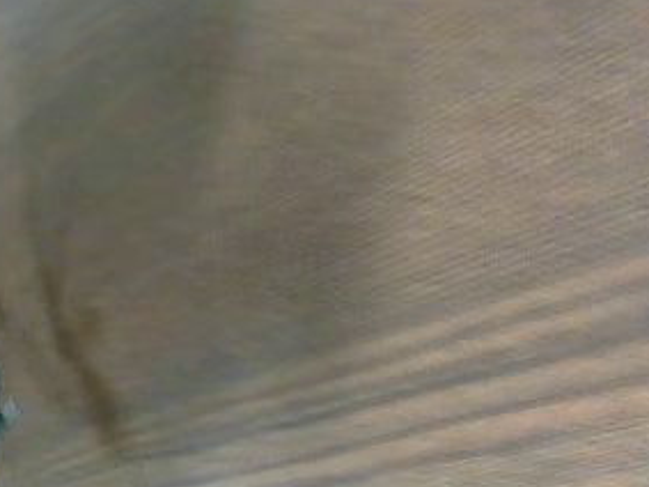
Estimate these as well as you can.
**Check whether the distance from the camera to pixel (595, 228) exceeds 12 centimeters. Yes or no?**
Yes

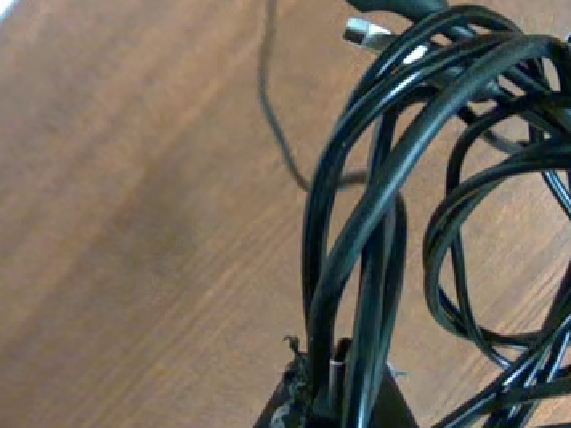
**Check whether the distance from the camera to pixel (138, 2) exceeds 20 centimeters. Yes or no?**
Yes

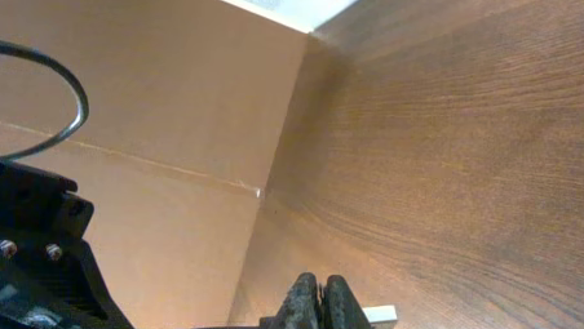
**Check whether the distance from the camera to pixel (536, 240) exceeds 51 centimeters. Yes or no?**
No

